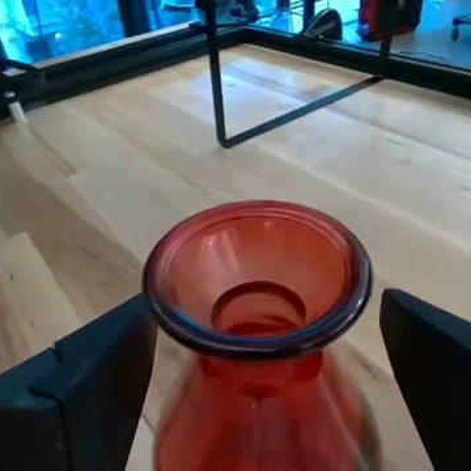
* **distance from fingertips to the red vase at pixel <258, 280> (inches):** 0.6
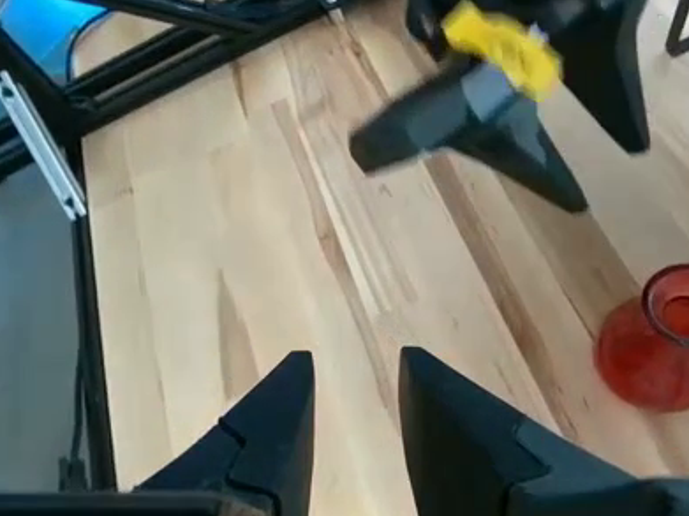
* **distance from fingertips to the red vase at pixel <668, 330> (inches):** 8.9
